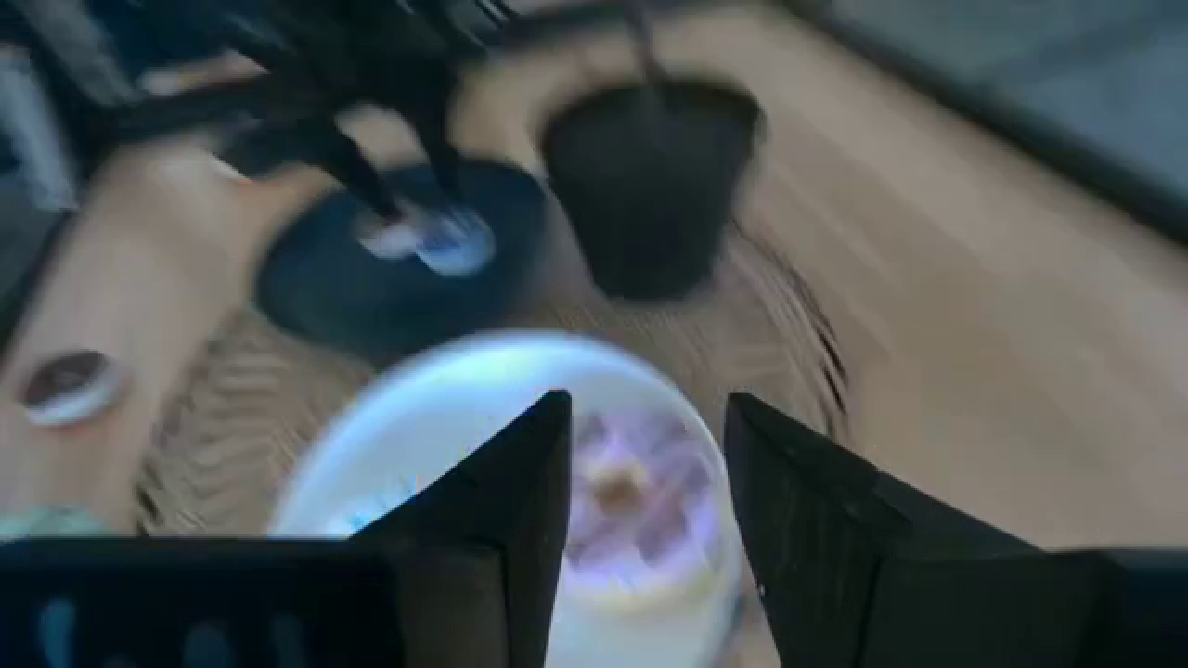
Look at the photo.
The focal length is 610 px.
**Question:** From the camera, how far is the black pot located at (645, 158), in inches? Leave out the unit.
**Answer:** 12.6

